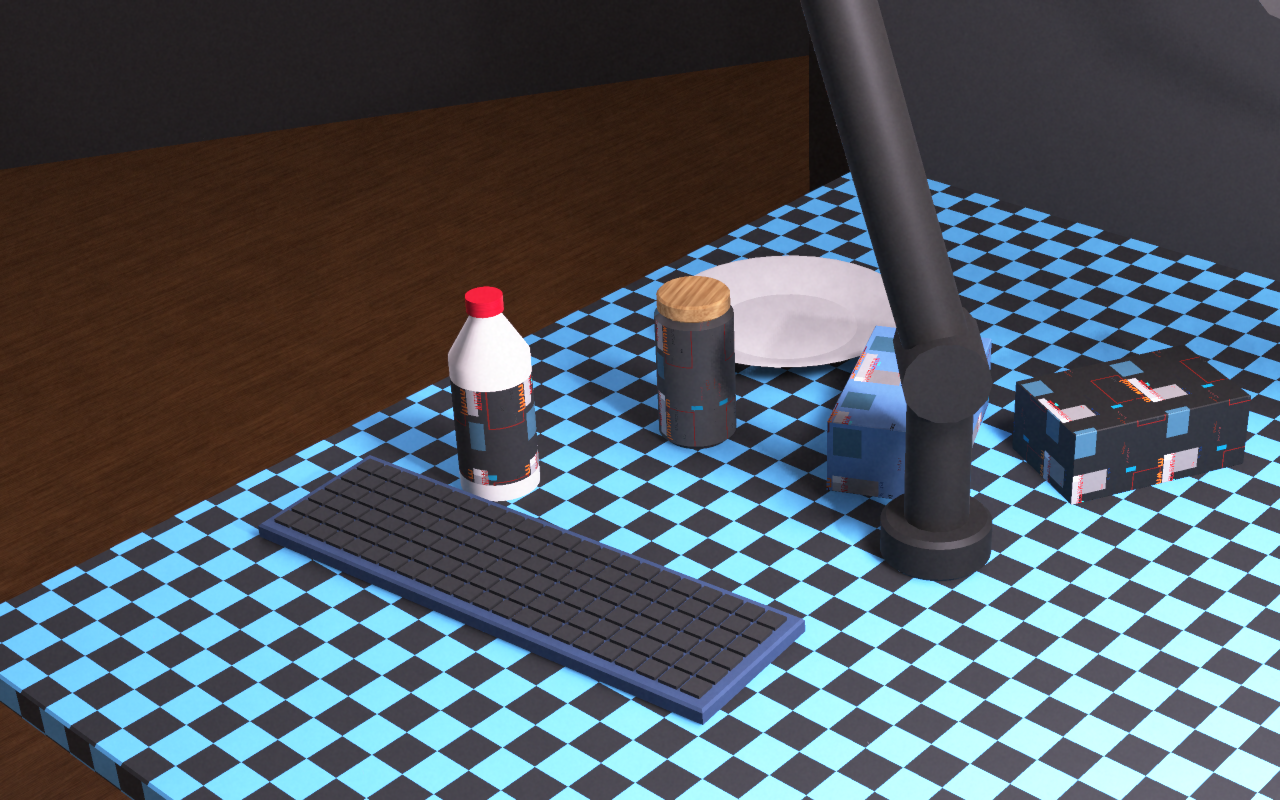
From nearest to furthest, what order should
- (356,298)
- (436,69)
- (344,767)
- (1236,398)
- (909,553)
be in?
(344,767) < (909,553) < (1236,398) < (356,298) < (436,69)

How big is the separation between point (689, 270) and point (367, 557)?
583 mm

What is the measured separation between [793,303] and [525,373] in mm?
404

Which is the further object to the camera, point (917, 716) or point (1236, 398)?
point (1236, 398)

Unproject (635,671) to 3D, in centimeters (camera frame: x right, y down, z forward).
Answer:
(-0.3, 19.1, 141.9)

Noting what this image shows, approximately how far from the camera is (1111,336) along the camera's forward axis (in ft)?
6.08

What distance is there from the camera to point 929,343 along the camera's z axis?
1.44 metres

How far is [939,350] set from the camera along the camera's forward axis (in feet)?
4.69

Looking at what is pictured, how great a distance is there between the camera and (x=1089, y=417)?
159.8 centimetres

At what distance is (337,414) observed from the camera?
3.63 meters

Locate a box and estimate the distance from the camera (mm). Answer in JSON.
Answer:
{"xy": [1130, 423], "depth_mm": 1588}

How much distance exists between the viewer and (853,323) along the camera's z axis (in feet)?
6.20

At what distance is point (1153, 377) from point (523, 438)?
517 mm

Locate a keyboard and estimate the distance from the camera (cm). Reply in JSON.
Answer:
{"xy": [539, 586], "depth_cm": 151.0}

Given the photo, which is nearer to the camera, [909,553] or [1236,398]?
[909,553]

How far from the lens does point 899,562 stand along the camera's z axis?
5.008 ft

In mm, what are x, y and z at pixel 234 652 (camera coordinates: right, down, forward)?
(-298, 186, 1483)

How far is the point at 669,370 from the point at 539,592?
0.26 m

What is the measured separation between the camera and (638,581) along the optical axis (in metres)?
1.51
